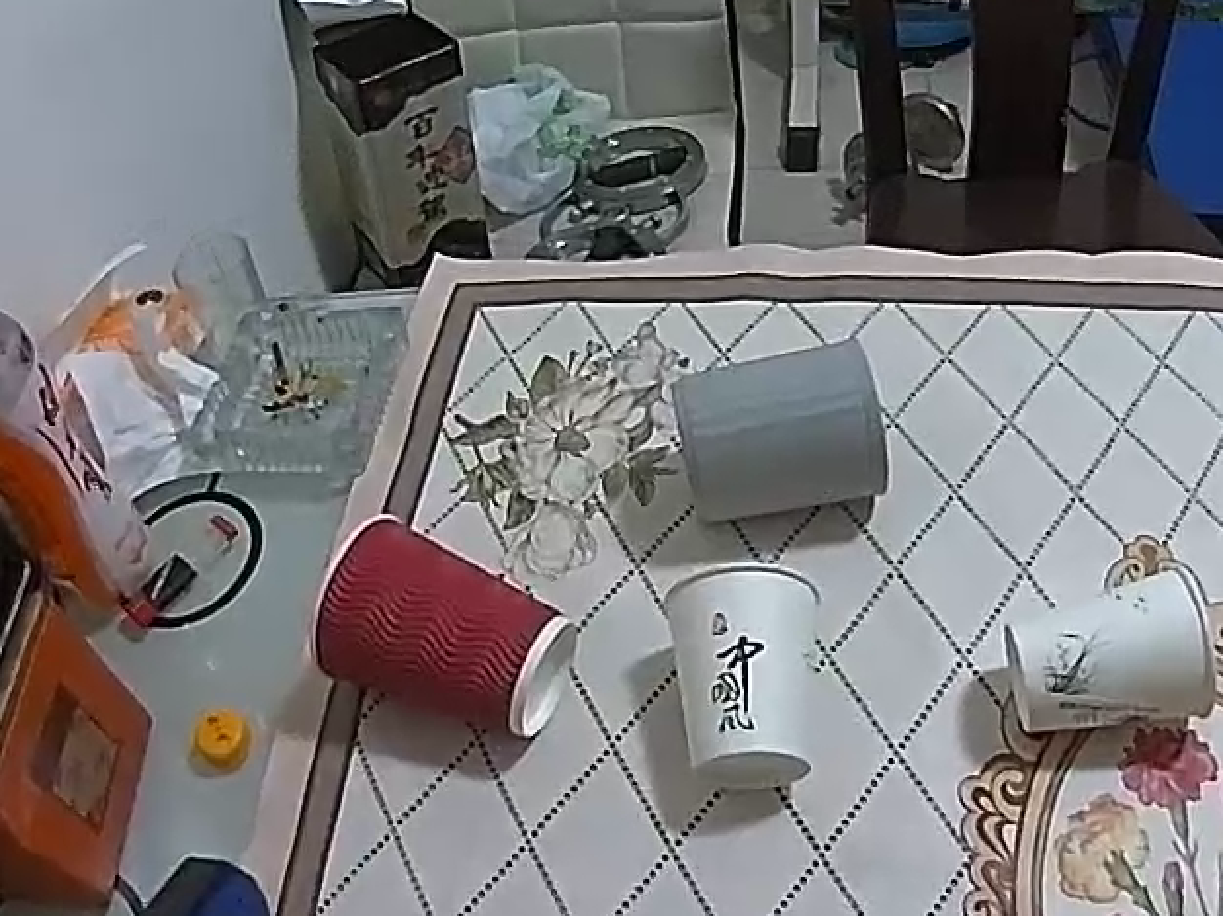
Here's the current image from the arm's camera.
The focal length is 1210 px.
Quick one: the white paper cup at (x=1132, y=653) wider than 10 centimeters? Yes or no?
no
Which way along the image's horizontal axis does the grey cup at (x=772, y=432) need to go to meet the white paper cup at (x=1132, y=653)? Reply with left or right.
right
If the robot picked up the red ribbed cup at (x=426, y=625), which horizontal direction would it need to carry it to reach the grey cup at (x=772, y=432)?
right
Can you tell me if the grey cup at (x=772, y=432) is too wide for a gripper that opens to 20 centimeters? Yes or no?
no
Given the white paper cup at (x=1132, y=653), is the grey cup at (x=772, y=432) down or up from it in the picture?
up
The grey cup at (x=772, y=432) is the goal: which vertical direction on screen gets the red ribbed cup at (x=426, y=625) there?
up
